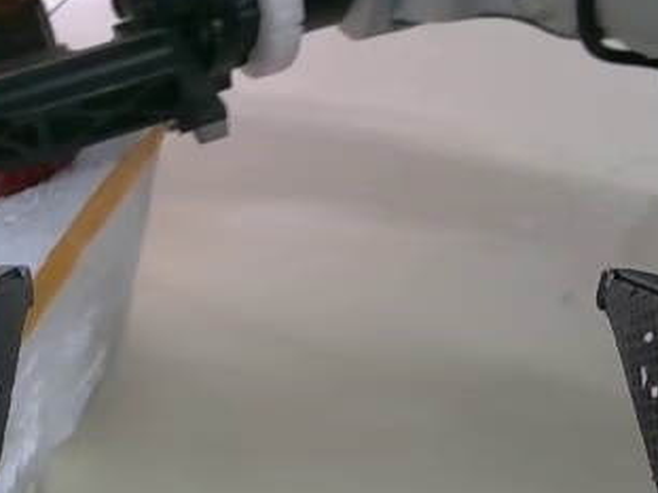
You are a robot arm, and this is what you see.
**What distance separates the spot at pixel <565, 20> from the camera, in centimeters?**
25.0

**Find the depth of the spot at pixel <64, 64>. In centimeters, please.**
19.9

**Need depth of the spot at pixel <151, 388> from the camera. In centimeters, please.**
28.5

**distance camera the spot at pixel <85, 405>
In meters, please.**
0.272

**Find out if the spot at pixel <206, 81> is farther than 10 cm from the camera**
Yes

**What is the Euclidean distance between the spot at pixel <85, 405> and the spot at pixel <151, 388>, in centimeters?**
2.4

